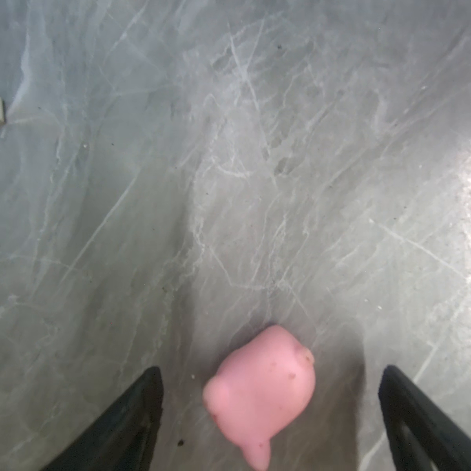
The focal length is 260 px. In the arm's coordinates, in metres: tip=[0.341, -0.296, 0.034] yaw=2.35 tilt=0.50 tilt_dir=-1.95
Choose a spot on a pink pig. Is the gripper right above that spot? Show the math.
Pink pig: pixel (260, 389)
Where the gripper would land: (270, 383)
Offset right in the picture: about -0.004 m
Offset up in the picture: about -0.002 m
Picture right, in the arm's axes = (cos(yaw), sin(yaw)) = (cos(2.35), sin(2.35)) = (-0.703, 0.711)
Picture up, in the arm's axes = (-sin(yaw), cos(yaw)) = (-0.711, -0.703)
Move = offset right * picture right + offset up * picture up = -0.004 * (-0.703, 0.711) + (-0.002) * (-0.711, -0.703) = (0.004, -0.001) m
Goal = tip + move = (0.341, -0.296) + (0.004, -0.001) = (0.345, -0.297) m
Length of the move = sqrt(0.004^2 + (-0.001)^2) = 0.004 m
Lined up (within 0.02 m)? 0.004 < 0.02, so yes
